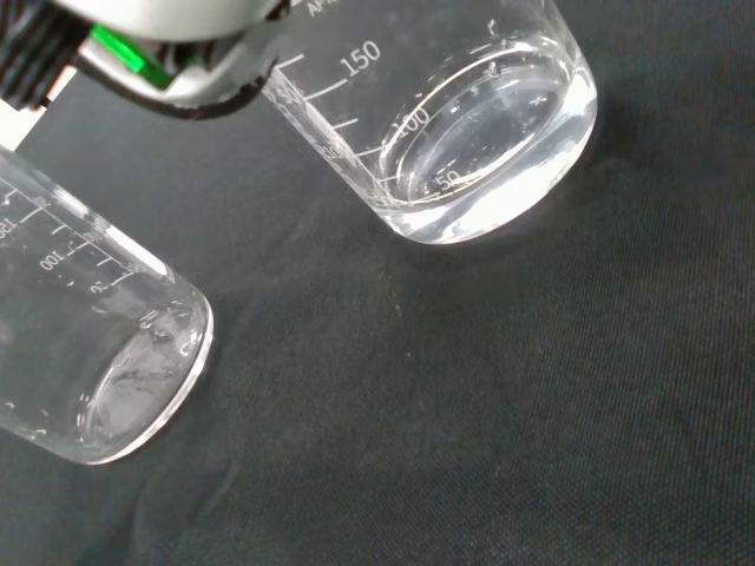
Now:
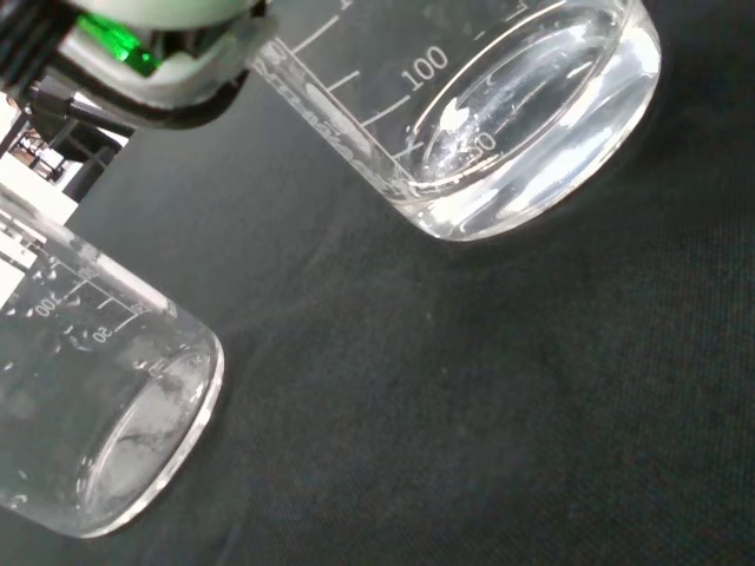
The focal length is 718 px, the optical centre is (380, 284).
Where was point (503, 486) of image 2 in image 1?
[450, 449]
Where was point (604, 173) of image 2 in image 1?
[544, 204]
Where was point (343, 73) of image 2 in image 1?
[345, 118]
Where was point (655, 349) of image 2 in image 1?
[565, 359]
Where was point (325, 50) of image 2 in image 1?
[331, 100]
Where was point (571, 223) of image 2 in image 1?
[514, 245]
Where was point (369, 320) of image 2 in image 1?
[346, 301]
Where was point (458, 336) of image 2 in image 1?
[420, 327]
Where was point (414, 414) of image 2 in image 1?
[384, 387]
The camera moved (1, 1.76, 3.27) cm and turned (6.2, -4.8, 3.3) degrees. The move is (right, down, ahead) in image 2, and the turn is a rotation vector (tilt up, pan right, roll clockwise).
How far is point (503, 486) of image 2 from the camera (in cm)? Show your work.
In image 1: (450, 449)
Lens distortion: small
Corrected for the turn = (450, 449) rotated by (-6.2, 4.8, -3.3) degrees = (527, 530)
Parallax in y = 530 - 486 = 44 px
Pixels from centre = 530 - 284 = 246 px
Depth = (focal length * move down - pixels from centre * move ahead) / parallax = (718 * 1.76 - 246 * 3.27) / 44 = (1263.68 - 804.42) / 44 = 459.26 / 44 = 10.4 cm
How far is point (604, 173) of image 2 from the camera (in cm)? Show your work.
In image 1: (544, 204)
Lens distortion: small
Corrected for the turn = (544, 204) rotated by (-6.2, 4.8, -3.3) degrees = (605, 270)
Parallax in y = 270 - 173 = 97 px
Pixels from centre = 270 - 284 = -14 px
Depth = (focal length * move down - pixels from centre * move ahead) / parallax = (718 * 1.76 - (-14) * 3.27) / 97 = (1263.68 - (-45.78)) / 97 = 1309.46 / 97 = 13.5 cm
